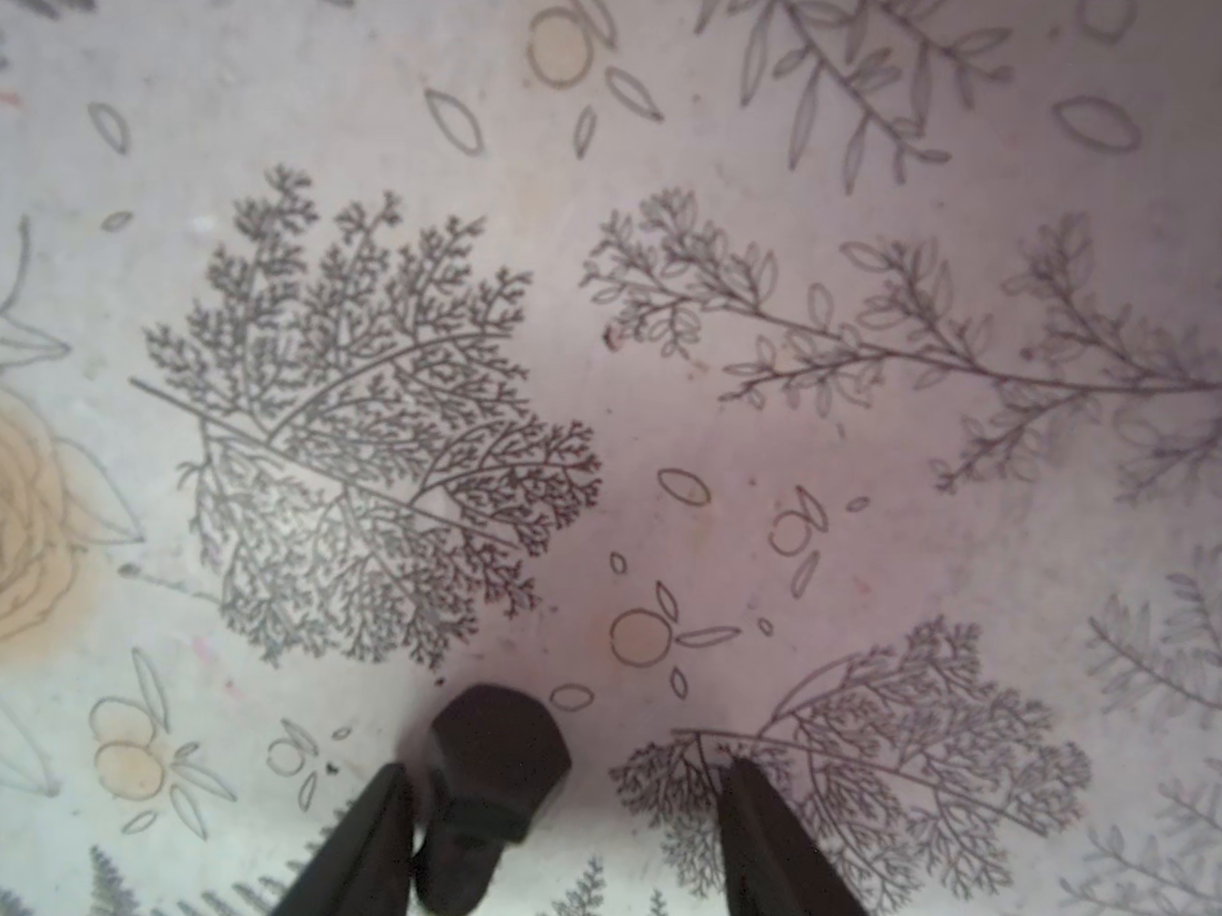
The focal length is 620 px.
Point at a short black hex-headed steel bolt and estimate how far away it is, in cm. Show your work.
Location: (498, 750)
Endpoints: (415, 877), (532, 697)
Apparent span = sqrt((532 - 415)^2 + (877 - 697)^2) = 215 px
Real span: about 3.0 cm
Distance from the camera = focal length * real span / apparent span = 620 * 3.0 / 215 = 8.7 cm
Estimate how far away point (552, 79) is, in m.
0.071
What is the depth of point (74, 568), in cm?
8.6
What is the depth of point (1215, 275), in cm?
7.8
